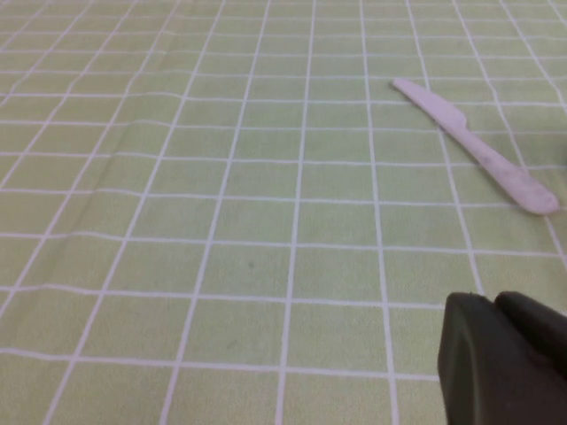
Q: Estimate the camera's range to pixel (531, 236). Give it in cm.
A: ~30.6 cm.
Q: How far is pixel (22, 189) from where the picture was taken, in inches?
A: ~14.1 in.
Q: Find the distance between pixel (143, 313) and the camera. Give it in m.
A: ~0.274 m.
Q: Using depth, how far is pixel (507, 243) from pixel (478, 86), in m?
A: ~0.186 m.
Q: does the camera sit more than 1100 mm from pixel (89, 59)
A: No.
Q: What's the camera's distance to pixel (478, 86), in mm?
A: ~440 mm.
